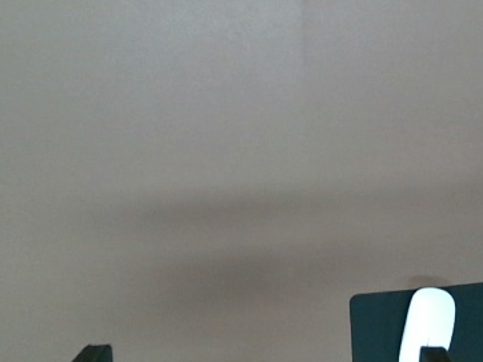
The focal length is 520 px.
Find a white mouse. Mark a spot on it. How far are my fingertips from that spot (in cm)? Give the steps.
Where the fingertips would meet: at (266, 357), depth ≈ 16.4 cm
White mouse: at (430, 323), depth ≈ 63.2 cm
Ahead = object depth − fingertip depth = 63.2 − 16.4 = 46.8 cm
Right of the fingertips ≈ 17.1 cm
Down from the fingertips ≈ 13.6 cm
Distance = √(ahead² + right² + down²) = √(46.8² + 17.1² + 13.6²) = 51.6 cm
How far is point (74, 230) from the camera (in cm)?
59.4
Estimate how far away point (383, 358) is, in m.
0.646
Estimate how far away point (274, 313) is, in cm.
62.8
